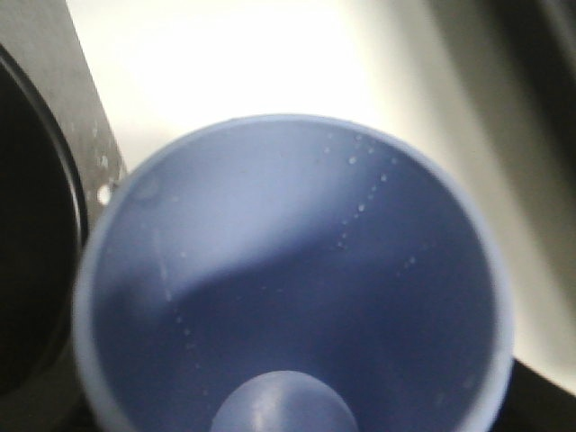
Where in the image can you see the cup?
(293, 280)

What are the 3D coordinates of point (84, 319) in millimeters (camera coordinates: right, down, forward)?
(-37, 21, 82)

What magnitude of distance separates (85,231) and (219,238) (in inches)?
1.80

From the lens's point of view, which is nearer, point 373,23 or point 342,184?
point 342,184

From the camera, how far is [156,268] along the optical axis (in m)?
0.113

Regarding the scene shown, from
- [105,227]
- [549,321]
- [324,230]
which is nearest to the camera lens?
[105,227]

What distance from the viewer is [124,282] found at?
0.100 meters

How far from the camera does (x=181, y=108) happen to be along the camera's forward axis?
36.3cm

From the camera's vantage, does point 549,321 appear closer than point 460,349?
No

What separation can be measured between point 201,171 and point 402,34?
0.215 m

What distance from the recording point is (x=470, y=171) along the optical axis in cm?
28.1

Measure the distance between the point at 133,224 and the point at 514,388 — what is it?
8.5 centimetres

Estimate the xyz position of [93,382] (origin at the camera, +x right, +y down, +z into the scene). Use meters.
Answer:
(-0.031, 0.028, 0.071)

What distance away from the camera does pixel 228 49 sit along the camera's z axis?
337 mm

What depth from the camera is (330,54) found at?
30.5 cm

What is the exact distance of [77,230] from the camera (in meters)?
0.141

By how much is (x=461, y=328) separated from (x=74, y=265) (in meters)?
0.110

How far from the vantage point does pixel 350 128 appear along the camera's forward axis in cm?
12.0
